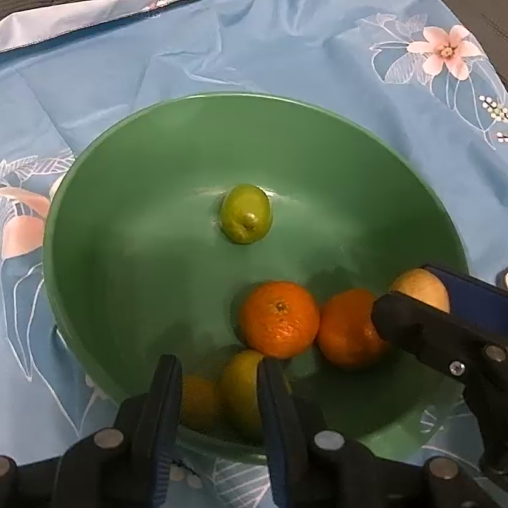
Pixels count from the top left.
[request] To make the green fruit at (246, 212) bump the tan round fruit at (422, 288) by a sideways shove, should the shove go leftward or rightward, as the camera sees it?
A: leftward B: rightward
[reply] B
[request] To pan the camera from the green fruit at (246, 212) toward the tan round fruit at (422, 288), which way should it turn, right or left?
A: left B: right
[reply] B
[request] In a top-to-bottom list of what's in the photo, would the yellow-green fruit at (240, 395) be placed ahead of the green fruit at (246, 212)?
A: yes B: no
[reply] B
